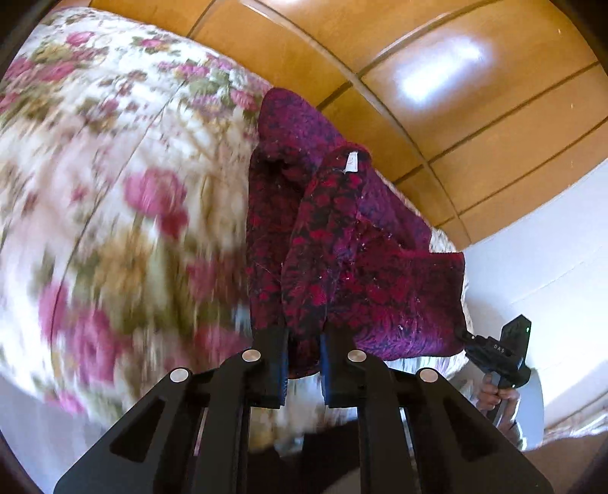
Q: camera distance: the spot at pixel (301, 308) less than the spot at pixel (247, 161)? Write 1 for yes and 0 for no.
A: 1
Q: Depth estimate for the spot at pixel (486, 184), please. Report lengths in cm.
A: 73.2
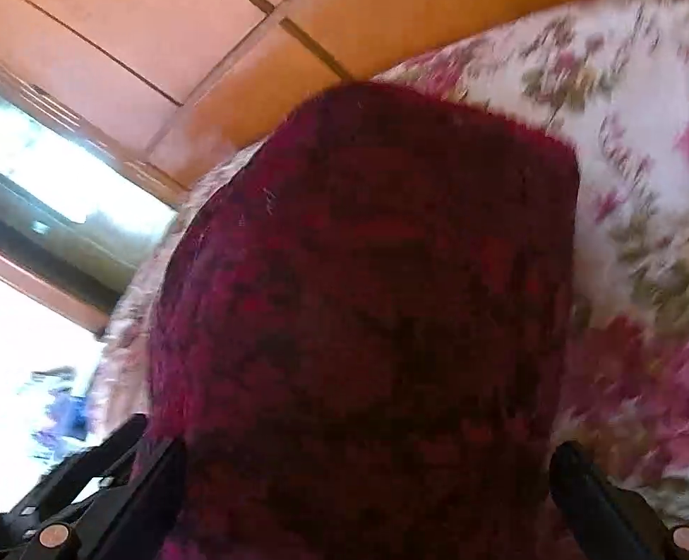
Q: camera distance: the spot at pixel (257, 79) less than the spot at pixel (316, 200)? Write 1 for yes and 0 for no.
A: 0
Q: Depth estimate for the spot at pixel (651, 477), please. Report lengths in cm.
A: 9.5
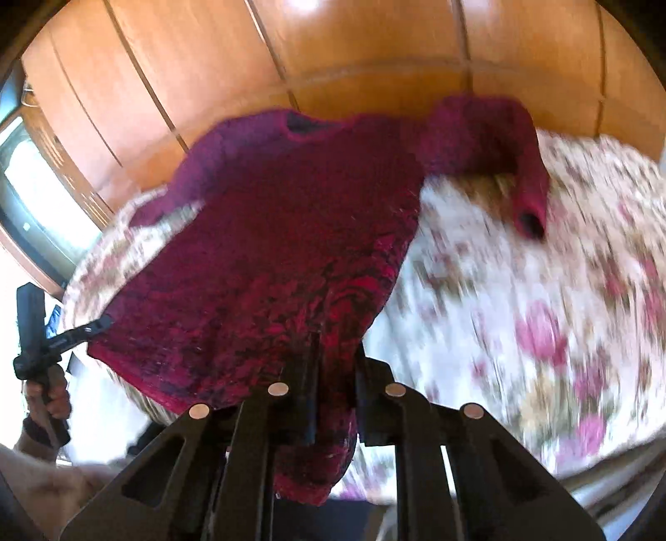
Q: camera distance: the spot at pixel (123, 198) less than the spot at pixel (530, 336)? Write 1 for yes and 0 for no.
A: 0
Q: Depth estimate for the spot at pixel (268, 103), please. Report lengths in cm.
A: 50.0
